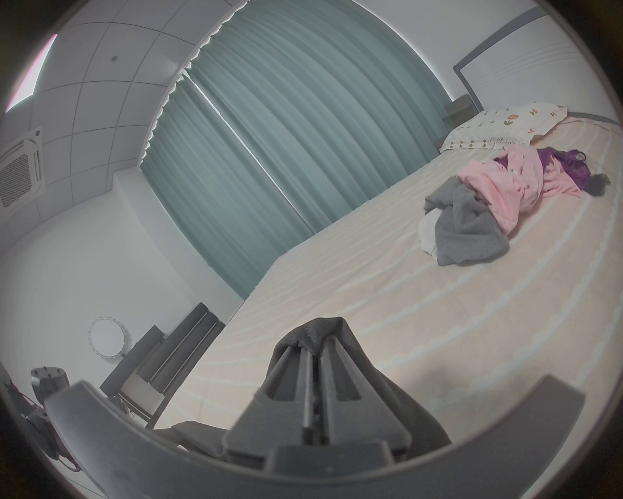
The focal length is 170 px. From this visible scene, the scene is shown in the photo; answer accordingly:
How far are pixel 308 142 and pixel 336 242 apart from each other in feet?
3.264

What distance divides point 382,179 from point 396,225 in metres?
0.958

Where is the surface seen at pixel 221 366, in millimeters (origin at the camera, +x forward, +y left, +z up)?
(475, 317, -412)

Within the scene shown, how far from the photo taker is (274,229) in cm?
173.4

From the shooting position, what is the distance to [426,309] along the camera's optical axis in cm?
22.4

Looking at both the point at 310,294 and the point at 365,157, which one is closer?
the point at 310,294

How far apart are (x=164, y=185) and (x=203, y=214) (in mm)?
857

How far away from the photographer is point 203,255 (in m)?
2.210

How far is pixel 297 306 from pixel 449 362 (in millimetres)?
434

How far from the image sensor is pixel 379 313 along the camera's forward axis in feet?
0.946

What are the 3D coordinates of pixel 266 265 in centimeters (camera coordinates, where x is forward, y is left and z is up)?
(201.0, 54.2, -19.9)

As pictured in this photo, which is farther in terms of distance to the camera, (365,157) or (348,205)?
(348,205)

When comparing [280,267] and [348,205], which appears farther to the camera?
[348,205]

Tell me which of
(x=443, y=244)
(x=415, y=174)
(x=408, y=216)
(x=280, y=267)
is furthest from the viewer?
(x=280, y=267)

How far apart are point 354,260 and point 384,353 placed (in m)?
0.338

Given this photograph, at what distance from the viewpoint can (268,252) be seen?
1.902m

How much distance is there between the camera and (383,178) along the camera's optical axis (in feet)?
4.180

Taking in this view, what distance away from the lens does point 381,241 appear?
506 mm

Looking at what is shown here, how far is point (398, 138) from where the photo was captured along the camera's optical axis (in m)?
1.098

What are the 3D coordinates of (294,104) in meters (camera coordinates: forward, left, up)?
(1.127, 0.138, 1.210)

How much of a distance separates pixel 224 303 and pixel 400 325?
2510 millimetres

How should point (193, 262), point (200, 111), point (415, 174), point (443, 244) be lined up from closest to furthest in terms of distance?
point (443, 244) < point (415, 174) < point (200, 111) < point (193, 262)

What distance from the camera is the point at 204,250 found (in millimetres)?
2160
